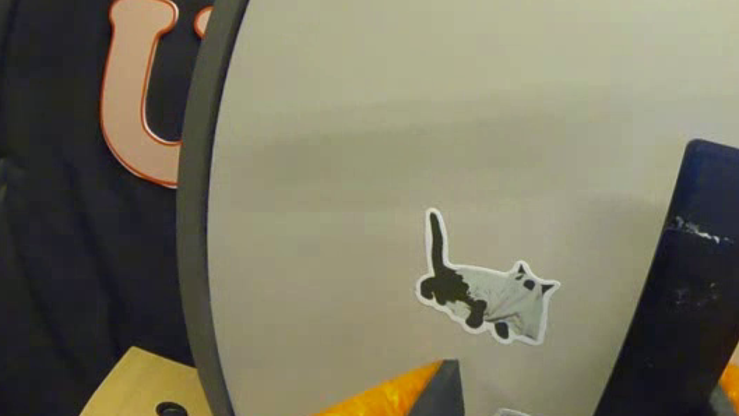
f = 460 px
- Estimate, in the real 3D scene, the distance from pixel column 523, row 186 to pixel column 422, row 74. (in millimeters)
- 55 millimeters
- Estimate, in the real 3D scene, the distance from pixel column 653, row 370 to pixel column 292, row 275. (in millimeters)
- 148 millimeters
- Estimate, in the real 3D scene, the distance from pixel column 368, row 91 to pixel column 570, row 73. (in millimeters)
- 72 millimeters
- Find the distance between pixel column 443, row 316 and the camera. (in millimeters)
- 164 millimeters
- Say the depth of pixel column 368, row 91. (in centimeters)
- 15.8 centimeters
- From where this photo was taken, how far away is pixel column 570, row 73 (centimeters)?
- 12.1 centimeters
